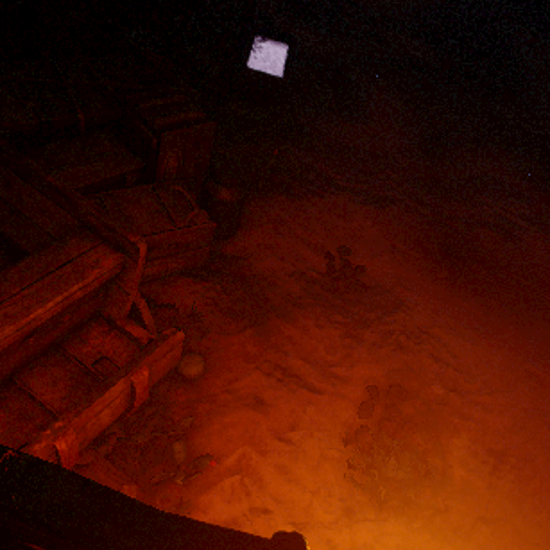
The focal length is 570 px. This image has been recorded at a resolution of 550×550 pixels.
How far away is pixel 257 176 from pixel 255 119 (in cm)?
128

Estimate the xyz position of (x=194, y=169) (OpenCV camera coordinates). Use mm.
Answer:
(-767, -1071, 5766)

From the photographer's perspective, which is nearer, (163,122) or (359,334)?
(163,122)

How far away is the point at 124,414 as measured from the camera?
11.0 ft

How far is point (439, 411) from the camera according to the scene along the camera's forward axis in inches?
204

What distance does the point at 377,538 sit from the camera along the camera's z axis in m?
4.34

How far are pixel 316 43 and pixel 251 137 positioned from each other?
3.39 metres

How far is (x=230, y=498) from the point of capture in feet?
14.2

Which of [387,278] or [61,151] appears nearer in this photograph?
[61,151]

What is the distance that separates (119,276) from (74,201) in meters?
0.53

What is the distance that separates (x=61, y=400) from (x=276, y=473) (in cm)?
176

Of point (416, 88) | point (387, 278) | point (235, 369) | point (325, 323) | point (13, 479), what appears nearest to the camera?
point (13, 479)

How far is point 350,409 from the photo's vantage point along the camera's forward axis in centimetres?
502

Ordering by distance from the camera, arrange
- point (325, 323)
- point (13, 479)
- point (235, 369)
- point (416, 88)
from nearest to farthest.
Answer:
point (13, 479)
point (235, 369)
point (325, 323)
point (416, 88)

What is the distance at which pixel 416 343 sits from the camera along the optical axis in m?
5.68

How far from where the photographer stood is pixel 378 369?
210 inches

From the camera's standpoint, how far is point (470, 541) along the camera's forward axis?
14.7 ft

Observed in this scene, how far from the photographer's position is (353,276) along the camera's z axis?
6067mm

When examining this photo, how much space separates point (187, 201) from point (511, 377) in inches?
143

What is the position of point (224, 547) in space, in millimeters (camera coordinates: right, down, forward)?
(-84, 502, 1136)

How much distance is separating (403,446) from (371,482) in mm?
514

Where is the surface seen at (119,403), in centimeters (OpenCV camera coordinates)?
(-77, 64, 313)

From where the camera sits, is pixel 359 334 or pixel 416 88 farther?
pixel 416 88
